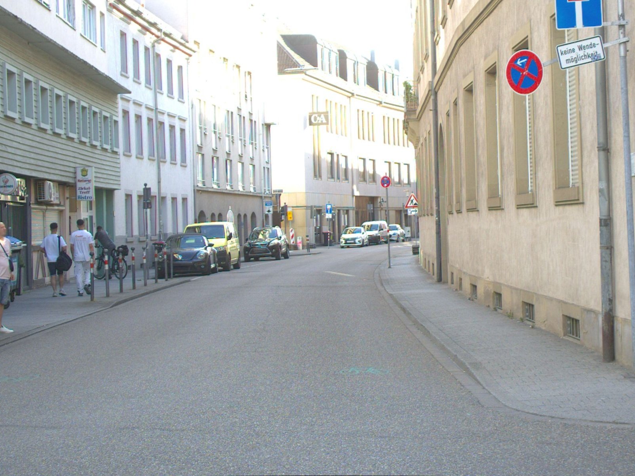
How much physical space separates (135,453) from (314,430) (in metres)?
1.61

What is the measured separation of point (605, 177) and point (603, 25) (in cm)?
251

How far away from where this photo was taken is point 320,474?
788cm

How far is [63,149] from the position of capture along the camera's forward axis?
36.7m

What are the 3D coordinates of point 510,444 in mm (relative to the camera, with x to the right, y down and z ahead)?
(1290, 1370, 9064)

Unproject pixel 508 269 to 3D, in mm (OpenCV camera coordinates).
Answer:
(3030, 489, 21522)

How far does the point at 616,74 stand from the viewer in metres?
13.4

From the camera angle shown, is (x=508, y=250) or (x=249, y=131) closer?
(x=508, y=250)

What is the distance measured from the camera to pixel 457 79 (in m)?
30.8

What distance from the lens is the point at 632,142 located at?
42.6 feet

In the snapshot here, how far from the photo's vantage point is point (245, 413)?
1075 cm

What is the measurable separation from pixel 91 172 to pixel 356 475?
109 ft

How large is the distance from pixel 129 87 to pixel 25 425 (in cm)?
3634

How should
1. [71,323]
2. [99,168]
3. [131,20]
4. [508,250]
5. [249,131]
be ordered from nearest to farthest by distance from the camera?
[508,250], [71,323], [99,168], [131,20], [249,131]

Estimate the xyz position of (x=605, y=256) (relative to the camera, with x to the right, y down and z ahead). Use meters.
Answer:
(3.04, 0.20, 14.36)

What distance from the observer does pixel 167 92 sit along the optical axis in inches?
2203

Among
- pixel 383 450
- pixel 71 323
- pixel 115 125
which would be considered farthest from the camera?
pixel 115 125

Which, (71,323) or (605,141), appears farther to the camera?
(71,323)

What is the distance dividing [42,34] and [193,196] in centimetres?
2794

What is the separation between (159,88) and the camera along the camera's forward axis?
5445cm

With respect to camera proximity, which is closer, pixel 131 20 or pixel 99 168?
pixel 99 168

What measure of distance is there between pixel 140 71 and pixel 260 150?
26334 mm

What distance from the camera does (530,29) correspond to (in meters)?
18.7
